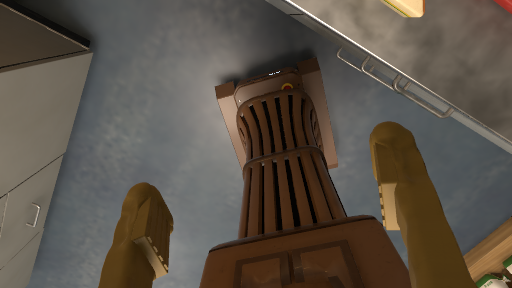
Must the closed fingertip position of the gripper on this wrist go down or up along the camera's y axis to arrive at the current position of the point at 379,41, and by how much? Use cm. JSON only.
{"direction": "up", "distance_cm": 16.4}

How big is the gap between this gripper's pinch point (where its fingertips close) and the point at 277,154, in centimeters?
69.4

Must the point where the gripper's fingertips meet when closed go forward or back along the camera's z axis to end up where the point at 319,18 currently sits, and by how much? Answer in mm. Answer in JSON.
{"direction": "forward", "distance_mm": 248}

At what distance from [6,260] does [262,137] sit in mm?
1395

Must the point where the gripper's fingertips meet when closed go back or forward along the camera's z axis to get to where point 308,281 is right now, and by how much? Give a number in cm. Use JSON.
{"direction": "forward", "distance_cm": 26.6}

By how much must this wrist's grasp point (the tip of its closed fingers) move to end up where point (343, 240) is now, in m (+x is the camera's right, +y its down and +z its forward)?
(0.139, 0.141, 0.314)

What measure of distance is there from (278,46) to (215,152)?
623 millimetres

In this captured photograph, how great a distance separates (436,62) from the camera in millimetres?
405

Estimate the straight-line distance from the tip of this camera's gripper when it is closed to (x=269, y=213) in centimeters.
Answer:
48.3

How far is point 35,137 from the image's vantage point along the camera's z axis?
1.06 metres

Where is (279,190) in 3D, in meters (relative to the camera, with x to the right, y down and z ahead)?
(0.057, 0.113, 0.665)

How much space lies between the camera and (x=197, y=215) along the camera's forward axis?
164.9 centimetres

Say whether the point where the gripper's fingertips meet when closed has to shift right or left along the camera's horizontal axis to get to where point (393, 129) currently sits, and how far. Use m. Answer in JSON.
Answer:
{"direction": "right", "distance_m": 0.052}

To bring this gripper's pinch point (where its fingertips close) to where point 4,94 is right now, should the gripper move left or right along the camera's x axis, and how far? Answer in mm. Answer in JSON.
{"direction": "left", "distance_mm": 736}

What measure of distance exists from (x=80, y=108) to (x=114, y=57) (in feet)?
1.10

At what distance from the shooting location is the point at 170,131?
1419 mm

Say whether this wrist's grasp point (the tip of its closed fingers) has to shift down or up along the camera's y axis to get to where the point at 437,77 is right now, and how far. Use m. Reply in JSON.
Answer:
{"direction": "up", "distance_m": 0.117}

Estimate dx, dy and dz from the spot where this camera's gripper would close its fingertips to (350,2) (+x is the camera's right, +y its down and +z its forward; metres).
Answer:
(0.125, -0.209, 0.239)

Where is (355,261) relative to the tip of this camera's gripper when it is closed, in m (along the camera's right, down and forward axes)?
(0.146, 0.160, 0.279)

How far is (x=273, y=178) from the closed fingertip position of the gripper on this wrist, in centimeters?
60.2
